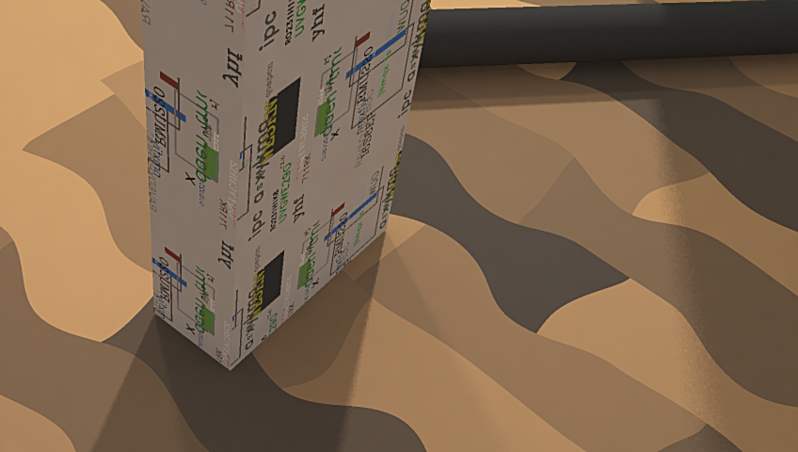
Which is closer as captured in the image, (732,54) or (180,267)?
(180,267)

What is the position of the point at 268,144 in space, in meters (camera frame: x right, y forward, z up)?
(-0.036, 0.322, 0.023)

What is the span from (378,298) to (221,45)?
0.504 feet

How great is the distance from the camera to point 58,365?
38.3 cm

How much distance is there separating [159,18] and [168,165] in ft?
0.176

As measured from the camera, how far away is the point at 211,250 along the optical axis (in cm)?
35.1

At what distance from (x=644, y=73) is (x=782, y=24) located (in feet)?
0.222

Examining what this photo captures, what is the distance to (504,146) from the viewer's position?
481 millimetres

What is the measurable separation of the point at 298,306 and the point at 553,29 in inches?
6.99

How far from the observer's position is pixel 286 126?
1.066ft

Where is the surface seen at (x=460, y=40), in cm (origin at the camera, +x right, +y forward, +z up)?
(2.6, 49.0, 7.9)

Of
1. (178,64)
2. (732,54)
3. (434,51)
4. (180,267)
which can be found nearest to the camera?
(178,64)

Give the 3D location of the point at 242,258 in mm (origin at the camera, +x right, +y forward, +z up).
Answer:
(-47, 349, -10)

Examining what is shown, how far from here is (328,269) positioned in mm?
414

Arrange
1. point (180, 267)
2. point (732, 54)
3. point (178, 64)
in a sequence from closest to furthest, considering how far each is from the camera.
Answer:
point (178, 64) < point (180, 267) < point (732, 54)

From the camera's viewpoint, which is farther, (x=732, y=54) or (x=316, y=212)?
(x=732, y=54)

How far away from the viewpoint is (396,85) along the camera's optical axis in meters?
0.373

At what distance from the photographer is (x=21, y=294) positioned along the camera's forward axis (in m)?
0.400

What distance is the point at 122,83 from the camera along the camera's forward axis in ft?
1.557

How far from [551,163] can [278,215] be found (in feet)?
0.531

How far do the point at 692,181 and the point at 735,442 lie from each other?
0.125 meters

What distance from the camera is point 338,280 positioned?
0.423 meters
